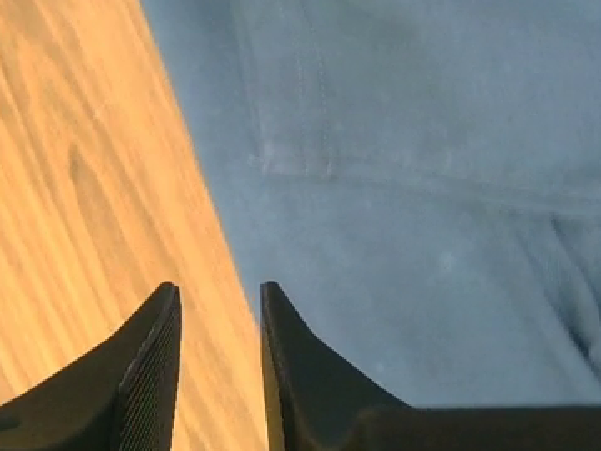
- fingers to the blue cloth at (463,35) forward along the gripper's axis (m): 0.06
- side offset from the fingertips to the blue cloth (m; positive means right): 0.06
